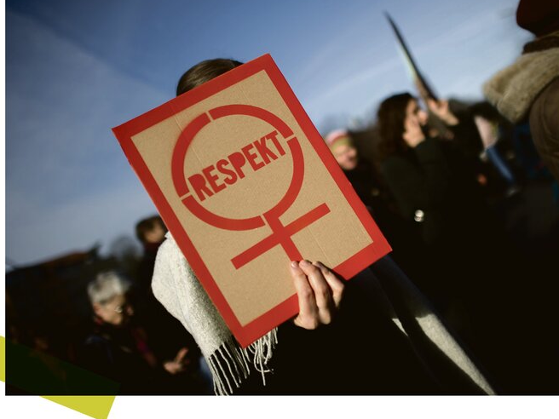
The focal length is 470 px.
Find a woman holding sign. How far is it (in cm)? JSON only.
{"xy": [321, 327], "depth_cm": 92.9}
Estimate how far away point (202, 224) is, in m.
0.795
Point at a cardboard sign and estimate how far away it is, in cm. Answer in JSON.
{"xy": [249, 192], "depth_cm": 81.8}
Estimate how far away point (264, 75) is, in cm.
84.9
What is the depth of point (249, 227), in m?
0.807
